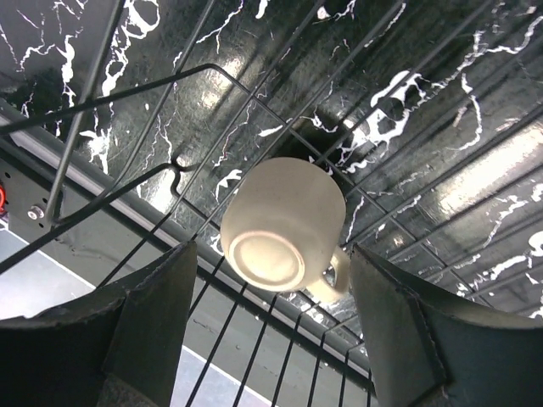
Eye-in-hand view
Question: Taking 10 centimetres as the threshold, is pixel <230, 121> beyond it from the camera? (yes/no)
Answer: Yes.

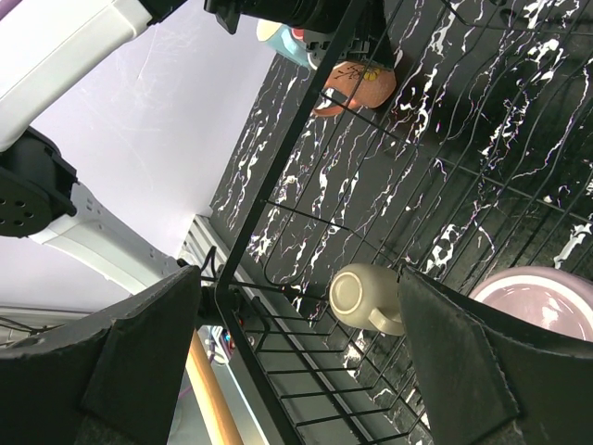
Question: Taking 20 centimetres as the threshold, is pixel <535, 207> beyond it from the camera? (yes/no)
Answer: Yes.

